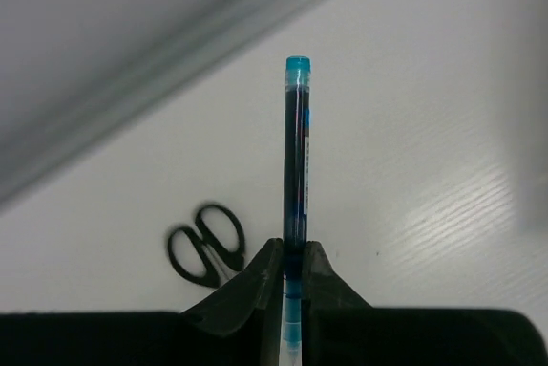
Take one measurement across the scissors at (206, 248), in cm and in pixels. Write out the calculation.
Real span ~ 6.5 cm
Endpoints: (177, 271), (240, 223)
Apparent span = sqrt((240 - 177)**2 + (271 - 223)**2) = 79 px
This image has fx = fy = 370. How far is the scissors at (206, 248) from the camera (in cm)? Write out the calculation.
Depth = focal length * real span / apparent span = 370 * 6.5 / 79 = 30.4 cm
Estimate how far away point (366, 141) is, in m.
0.287
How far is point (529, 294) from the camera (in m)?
0.259
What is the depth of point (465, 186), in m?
0.272
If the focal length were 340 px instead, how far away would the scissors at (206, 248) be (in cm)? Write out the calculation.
Depth = focal length * real span / apparent span = 340 * 6.5 / 79 = 28.0 cm
